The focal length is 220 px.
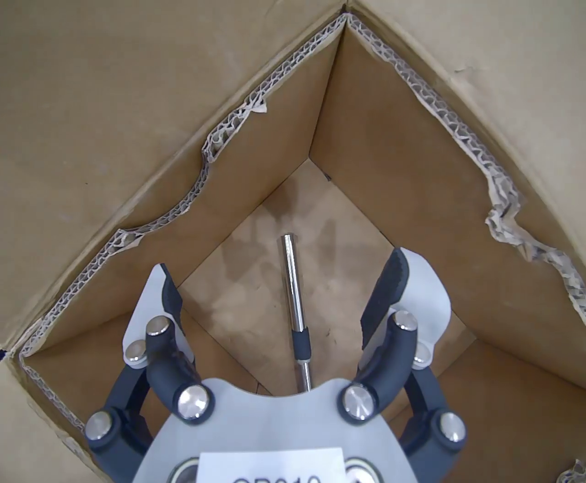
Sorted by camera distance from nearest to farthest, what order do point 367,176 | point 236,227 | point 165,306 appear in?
point 165,306, point 367,176, point 236,227

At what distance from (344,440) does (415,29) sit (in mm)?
157

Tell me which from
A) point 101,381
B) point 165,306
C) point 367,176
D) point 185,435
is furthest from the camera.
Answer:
point 367,176

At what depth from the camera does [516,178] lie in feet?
0.30

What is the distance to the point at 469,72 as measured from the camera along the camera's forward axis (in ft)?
0.28

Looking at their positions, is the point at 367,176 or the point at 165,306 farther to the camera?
the point at 367,176

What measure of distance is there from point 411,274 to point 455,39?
10.5cm

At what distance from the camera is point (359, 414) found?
0.207 feet

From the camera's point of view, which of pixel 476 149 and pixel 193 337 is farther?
pixel 193 337

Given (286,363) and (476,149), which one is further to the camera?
(286,363)

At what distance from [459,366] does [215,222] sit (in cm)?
30.9

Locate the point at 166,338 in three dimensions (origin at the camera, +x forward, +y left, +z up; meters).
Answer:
(0.081, 0.042, -0.033)

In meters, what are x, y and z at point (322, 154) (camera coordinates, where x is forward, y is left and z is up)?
(0.221, -0.039, 0.093)

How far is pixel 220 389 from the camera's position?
0.224 ft

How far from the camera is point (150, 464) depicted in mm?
60

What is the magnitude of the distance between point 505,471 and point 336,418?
0.21 m

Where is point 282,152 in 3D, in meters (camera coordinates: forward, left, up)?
(0.176, 0.001, 0.076)

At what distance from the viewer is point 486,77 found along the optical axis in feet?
0.27

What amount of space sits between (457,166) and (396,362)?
0.10 metres

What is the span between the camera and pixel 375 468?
0.199 ft

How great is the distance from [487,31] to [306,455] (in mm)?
174

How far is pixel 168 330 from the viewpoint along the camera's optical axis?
84 millimetres

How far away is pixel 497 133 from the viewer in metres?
0.09
